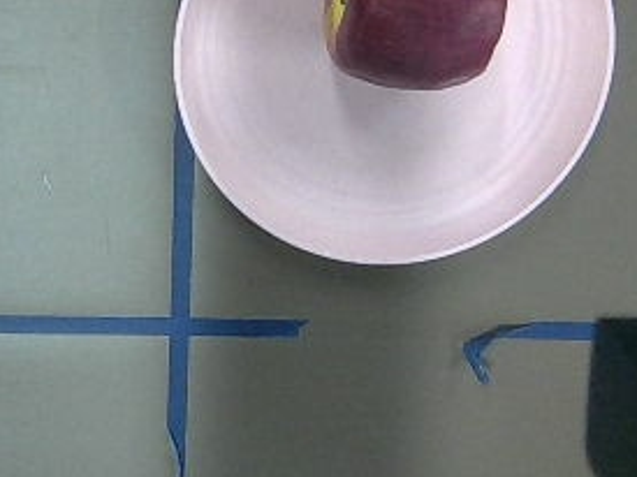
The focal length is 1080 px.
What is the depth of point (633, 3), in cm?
50.8
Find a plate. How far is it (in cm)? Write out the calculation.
Location: (367, 174)
Edge pixels: (174, 48), (614, 48)
Apparent size = 614 − 174 = 440 px
Physical size ≈ 19.7 cm
Depth = focal length × physical size / apparent size = 1080 × 19.7 / 440 = 48.4 cm
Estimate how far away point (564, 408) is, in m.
0.560
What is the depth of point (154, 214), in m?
0.533
